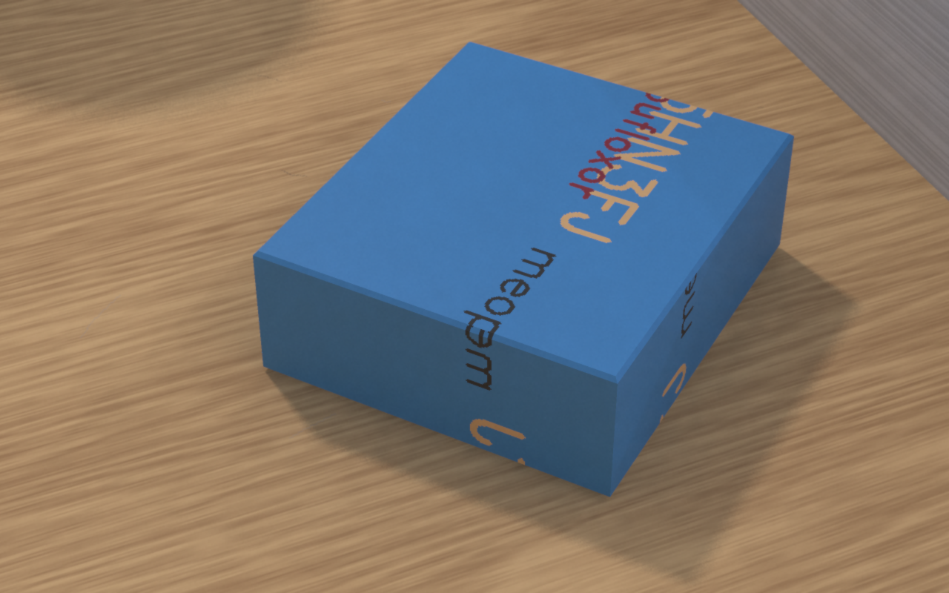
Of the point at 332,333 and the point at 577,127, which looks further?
the point at 577,127

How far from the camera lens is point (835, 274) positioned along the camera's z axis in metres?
0.39

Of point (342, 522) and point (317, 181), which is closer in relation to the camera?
point (342, 522)

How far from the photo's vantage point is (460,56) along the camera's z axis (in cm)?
39.8

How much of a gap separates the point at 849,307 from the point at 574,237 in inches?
2.57

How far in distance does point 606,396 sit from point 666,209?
1.94 inches

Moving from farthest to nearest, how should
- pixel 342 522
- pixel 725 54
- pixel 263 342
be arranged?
pixel 725 54
pixel 263 342
pixel 342 522

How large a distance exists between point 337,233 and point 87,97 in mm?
113

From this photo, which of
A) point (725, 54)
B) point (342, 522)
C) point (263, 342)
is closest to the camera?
point (342, 522)

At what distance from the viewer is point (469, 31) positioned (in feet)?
1.51

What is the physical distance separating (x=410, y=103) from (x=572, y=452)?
0.09 m

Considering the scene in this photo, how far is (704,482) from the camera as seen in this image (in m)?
0.34

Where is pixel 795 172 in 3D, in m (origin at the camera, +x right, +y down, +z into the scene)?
(0.071, -0.027, 0.415)

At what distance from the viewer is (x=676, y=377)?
1.159 ft

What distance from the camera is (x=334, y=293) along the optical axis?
0.34 m

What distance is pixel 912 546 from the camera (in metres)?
0.33

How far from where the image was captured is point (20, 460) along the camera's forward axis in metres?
0.35

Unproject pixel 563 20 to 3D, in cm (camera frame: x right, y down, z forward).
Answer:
(2.2, -6.8, 46.4)

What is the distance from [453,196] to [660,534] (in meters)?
0.08

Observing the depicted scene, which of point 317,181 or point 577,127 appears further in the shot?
point 317,181

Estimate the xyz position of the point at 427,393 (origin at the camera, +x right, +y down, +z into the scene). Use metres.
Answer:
(-0.009, 0.018, 0.346)

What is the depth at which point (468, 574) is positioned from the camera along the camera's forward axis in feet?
1.07

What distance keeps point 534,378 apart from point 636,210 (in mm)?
45
